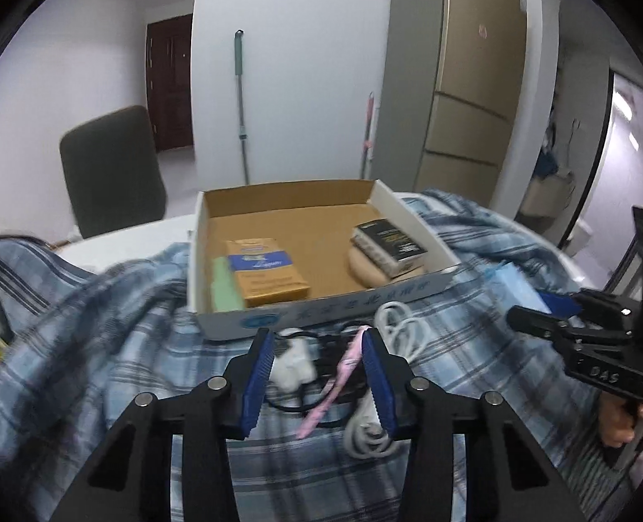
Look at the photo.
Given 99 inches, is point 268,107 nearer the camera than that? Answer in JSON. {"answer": true}
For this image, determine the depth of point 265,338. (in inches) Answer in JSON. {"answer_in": 3.9}
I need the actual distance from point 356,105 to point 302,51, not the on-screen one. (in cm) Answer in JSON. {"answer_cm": 40.4}
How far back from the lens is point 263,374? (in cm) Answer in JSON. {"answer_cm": 8.8}
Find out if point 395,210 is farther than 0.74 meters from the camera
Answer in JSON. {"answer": false}
